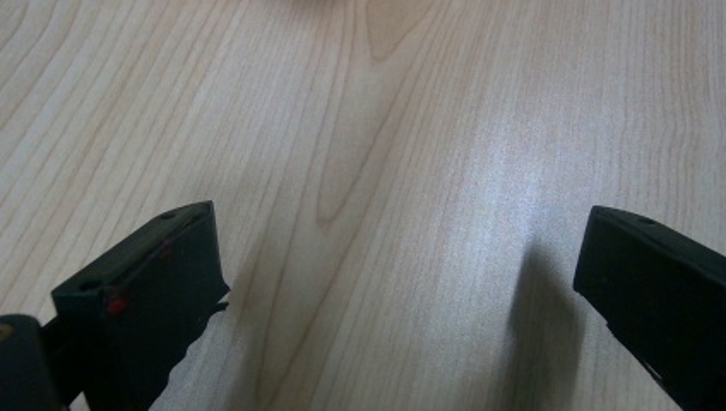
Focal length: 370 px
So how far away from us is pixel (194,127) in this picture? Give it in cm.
11.9 centimeters

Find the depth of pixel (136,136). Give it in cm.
11.8 centimeters

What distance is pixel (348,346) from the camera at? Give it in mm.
97 millimeters

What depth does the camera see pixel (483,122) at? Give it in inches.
4.6 inches

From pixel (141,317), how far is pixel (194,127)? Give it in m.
0.074 meters

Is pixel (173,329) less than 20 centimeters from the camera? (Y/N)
Y

